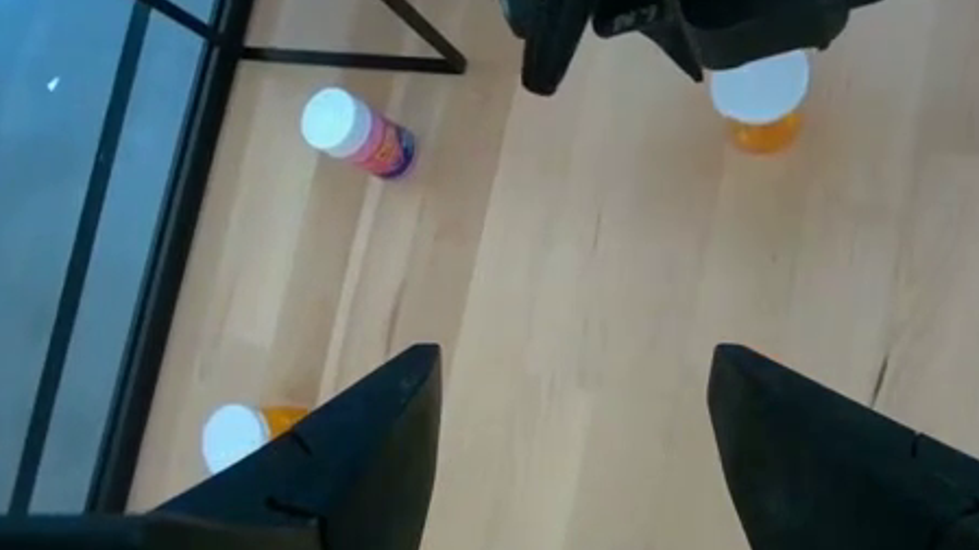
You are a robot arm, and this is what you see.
- the white cap located at x=757, y=90 along-axis distance ahead of gripper (meters): 0.261
- sideways alignment to the white cap located at x=757, y=90 (meters; use signs: + is left): -0.112
- gripper-frame up/down to the white cap located at x=757, y=90 (meters; count up as positive): 0.016
